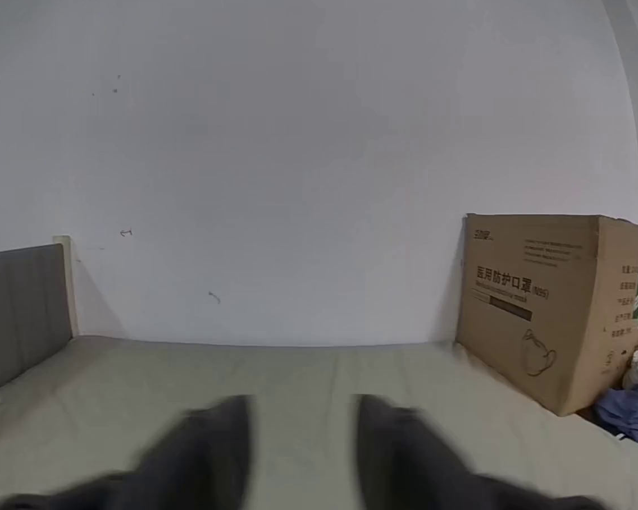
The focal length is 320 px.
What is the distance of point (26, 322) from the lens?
2.273 feet

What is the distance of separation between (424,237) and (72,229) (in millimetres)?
1338

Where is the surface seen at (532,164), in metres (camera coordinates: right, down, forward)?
(0.941, -0.400, 1.168)

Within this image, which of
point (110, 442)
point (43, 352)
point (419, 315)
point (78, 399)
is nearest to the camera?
point (110, 442)

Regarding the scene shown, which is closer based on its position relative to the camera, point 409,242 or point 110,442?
point 110,442

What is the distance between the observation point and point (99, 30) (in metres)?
0.89

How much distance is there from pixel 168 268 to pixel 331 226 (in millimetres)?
592

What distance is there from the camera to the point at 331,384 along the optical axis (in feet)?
2.68

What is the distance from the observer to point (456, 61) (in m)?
1.08

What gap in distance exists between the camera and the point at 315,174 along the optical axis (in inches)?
42.20

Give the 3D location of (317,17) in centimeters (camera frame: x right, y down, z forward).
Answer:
(0.6, -91.3, 100.6)

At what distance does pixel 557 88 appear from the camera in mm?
1151

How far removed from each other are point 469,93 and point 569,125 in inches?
24.57

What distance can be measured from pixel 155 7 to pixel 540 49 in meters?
1.77

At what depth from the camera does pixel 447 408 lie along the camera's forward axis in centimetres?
68.4

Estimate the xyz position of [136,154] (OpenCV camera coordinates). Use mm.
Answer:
(-650, -368, 986)

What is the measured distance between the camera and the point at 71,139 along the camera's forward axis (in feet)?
3.08

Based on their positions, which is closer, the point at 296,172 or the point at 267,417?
the point at 267,417

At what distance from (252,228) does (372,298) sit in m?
0.49

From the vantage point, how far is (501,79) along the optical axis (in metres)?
1.11

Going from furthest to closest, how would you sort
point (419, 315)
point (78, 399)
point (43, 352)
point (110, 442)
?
point (419, 315) > point (43, 352) > point (78, 399) > point (110, 442)

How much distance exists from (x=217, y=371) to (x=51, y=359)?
0.57 metres
